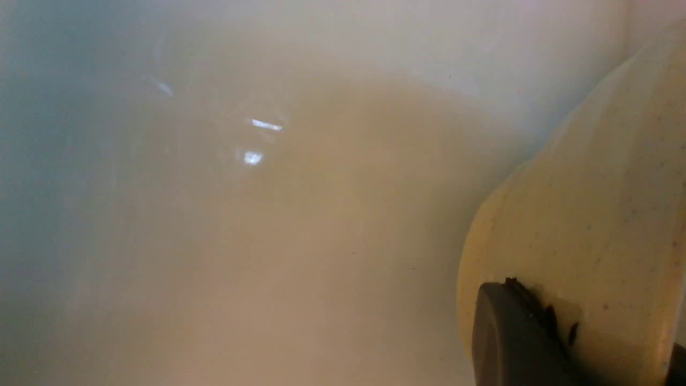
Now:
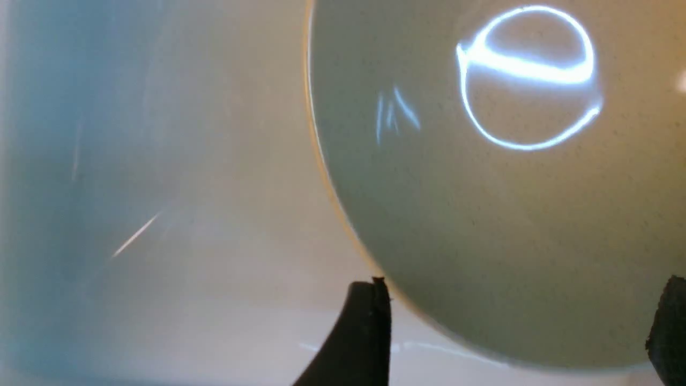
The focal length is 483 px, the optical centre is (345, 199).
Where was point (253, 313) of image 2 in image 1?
out of view
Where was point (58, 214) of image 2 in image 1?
out of view
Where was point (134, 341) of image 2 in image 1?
out of view
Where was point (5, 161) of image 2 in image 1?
out of view
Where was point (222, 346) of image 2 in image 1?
out of view
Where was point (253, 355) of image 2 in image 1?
out of view
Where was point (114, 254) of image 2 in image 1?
out of view
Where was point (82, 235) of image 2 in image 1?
out of view
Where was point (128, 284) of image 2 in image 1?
out of view
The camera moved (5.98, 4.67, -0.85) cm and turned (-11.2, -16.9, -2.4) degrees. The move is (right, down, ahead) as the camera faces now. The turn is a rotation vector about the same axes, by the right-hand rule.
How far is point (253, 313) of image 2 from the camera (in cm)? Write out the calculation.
Match in image 1: out of view, so can't triangulate
Depth ≈ 23.9 cm
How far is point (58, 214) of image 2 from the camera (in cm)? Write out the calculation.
Match in image 1: out of view, so can't triangulate
Depth ≈ 21.9 cm
